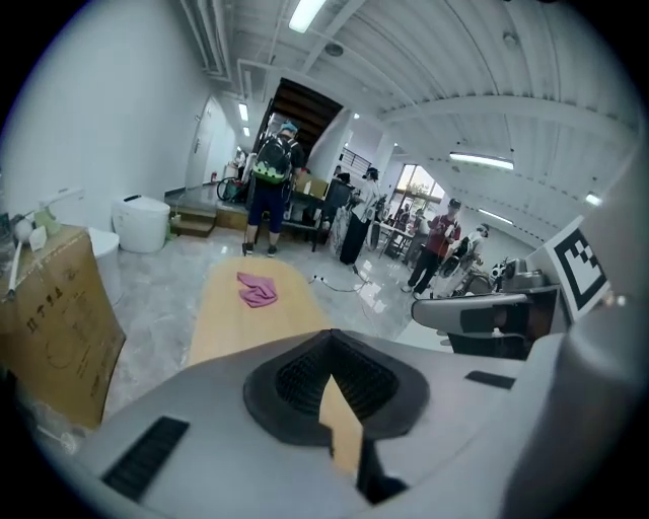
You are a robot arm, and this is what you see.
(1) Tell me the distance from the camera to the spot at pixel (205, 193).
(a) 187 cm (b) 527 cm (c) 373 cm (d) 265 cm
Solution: d
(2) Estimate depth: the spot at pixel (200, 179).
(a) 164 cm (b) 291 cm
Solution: b
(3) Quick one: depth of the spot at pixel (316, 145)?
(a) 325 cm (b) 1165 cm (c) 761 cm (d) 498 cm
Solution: a
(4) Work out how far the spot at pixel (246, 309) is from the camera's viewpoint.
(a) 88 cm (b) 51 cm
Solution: b
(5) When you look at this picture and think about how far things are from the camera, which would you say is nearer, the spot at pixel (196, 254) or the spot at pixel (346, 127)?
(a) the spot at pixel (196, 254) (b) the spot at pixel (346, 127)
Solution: a
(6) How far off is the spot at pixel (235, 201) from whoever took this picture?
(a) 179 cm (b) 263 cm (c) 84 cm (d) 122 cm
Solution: b
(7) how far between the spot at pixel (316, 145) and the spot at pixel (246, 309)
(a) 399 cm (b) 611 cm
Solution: a
